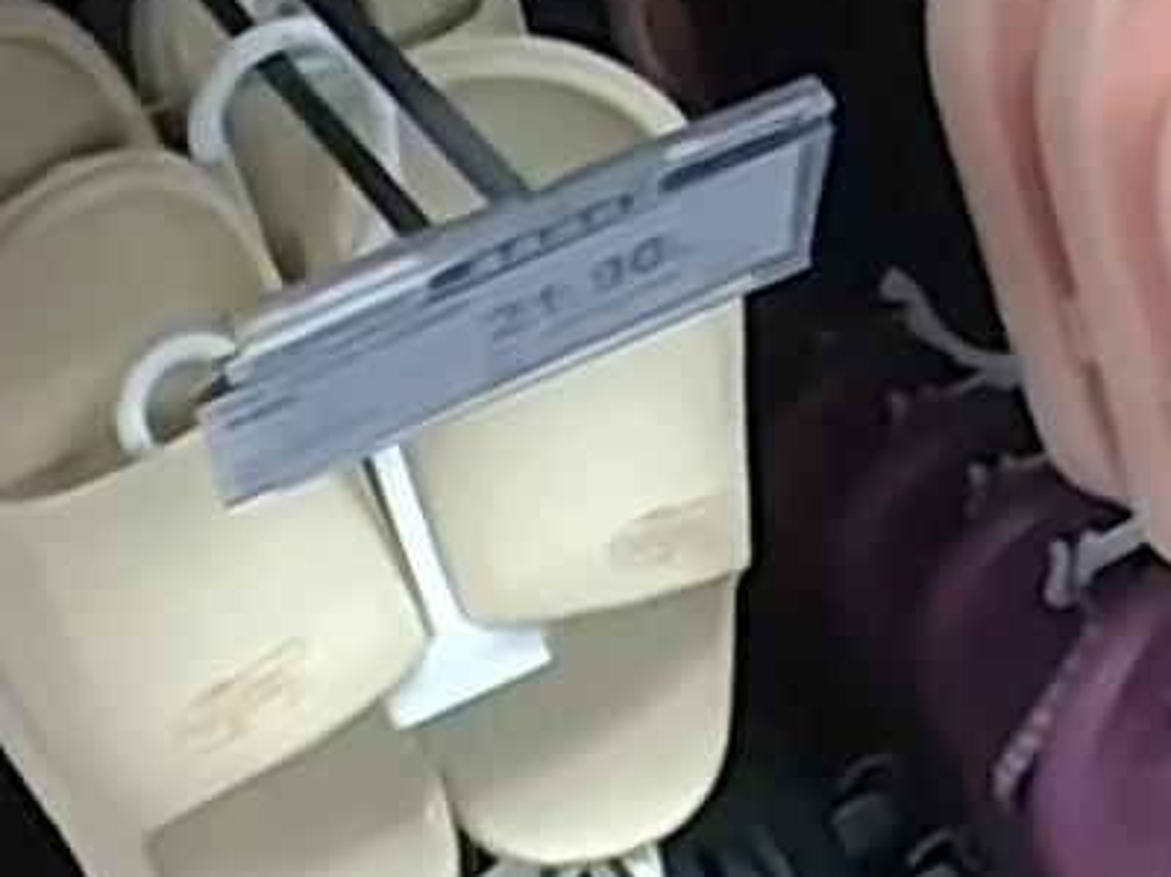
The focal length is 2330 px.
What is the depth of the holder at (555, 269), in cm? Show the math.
Opposite edges: (200, 427), (830, 160)
Physical span ≈ 10.8 cm
Span in the image = √((830 - 200)² + (427 - 160)²) = 684 px
Distance from the camera = focal length × physical span / span in the image = 2330 × 10.8 / 684 = 36.8 cm
